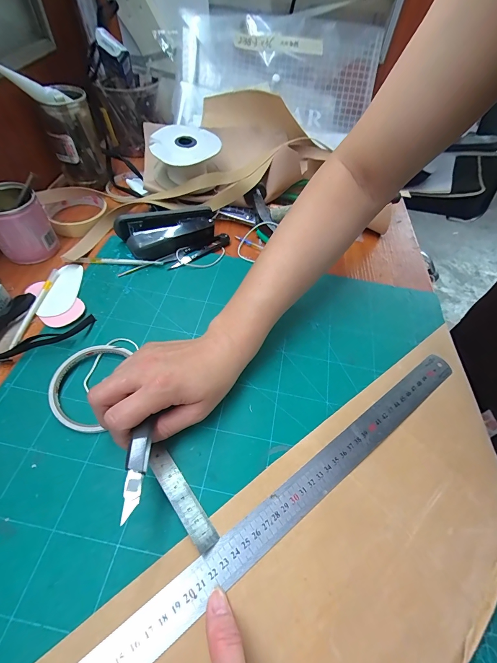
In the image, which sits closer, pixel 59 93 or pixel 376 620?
pixel 376 620

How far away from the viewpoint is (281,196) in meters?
0.498

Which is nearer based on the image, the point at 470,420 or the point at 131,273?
the point at 470,420

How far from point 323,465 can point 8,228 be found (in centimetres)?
42.3

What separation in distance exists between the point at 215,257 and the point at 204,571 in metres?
0.344

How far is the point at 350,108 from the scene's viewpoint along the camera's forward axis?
53.6cm

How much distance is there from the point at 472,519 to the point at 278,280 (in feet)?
0.855

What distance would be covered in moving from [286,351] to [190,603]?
229 millimetres

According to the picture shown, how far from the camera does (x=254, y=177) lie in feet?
1.498

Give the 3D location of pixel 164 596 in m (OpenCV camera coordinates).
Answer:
(-0.058, 0.184, 0.200)

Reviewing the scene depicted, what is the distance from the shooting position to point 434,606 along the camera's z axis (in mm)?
203

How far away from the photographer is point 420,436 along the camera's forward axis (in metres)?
0.286

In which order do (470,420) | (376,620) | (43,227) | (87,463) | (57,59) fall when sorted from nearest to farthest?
(376,620)
(87,463)
(470,420)
(43,227)
(57,59)

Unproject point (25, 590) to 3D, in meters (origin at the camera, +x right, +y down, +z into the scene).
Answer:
(-0.152, 0.178, 0.197)

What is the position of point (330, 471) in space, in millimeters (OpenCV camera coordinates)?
(72, 123, 259)

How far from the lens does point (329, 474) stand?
25.8 cm

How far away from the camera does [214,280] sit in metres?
0.393

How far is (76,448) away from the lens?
0.840 feet

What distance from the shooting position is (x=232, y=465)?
259 millimetres

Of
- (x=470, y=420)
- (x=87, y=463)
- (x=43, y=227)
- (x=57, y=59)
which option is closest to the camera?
(x=87, y=463)

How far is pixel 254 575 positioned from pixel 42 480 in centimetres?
18.3

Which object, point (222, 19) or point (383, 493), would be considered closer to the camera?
point (383, 493)

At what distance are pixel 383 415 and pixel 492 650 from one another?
0.170m
